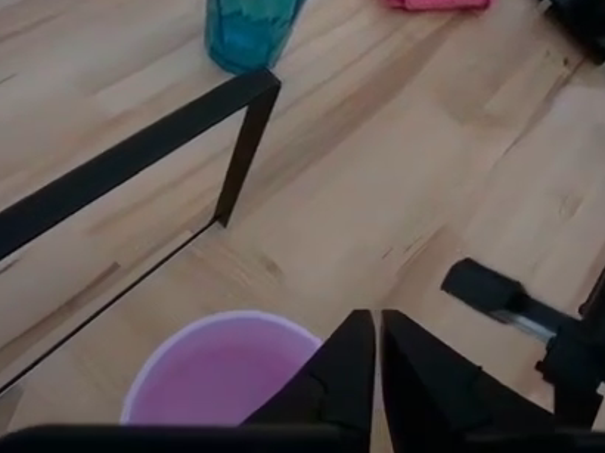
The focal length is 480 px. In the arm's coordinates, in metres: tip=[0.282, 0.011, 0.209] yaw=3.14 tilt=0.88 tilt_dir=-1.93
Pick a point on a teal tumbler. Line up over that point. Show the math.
Teal tumbler: pixel (253, 11)
Spot straight below the gripper: (215, 432)
Error right in the image ~ -0.017 m (as if seen from straight overhead; perspective puts the point's pixel right of the landing spot)
Error up in the image ~ 0.271 m
Image right, in the arm's axes = (cos(yaw), sin(yaw)) = (cos(3.14), sin(3.14)) = (-1.000, 0.002)
Image up, in the arm's axes = (-sin(yaw), cos(yaw)) = (-0.002, -1.000)
Move = error right * image right + error up * image up = -0.017 * (-1.000, 0.002) + 0.271 * (-0.002, -1.000) = (0.016, -0.271) m
New position = tip + move = (0.282, 0.011) + (0.016, -0.271) = (0.298, -0.260) m
Length of the move = sqrt(0.016**2 + (-0.271)**2) = 0.271 m
Lined up before moving (within 0.02 m)? 0.271 >= 0.02, so no
